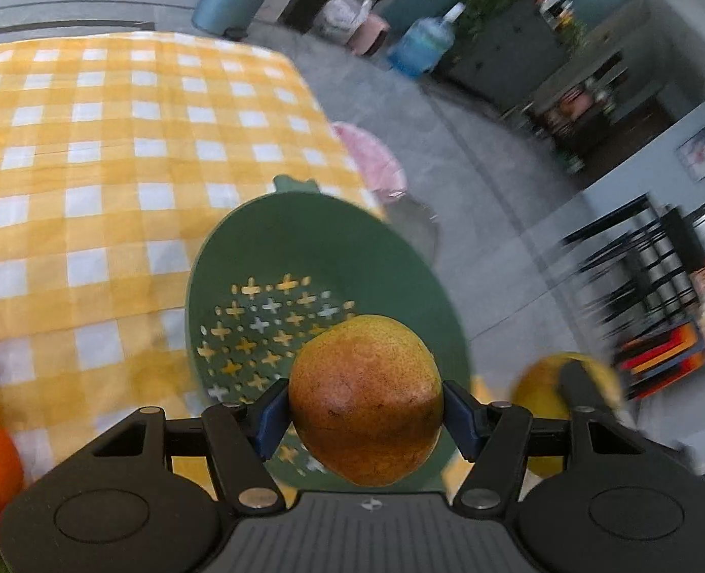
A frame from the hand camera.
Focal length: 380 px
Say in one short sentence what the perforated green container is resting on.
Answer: It is resting on the yellow and white checked tablecloth.
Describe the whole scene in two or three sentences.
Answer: A gripper with dark jaws holds a round, reddish-yellow fruit above a green colander with cross-shaped holes. The colander rests at the edge of a table covered in a yellow and white checked cloth, with a yellowish round object blurred to the right and part of an orange-red one at the left edge. Beyond the table is a grey floor with a clear blue water bottle, a dark rack and other household clutter.
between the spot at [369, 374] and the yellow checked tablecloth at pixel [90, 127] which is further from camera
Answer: The yellow checked tablecloth at pixel [90, 127].
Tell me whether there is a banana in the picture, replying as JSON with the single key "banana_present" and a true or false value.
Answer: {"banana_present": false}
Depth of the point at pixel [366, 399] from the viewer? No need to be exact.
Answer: 4 inches.
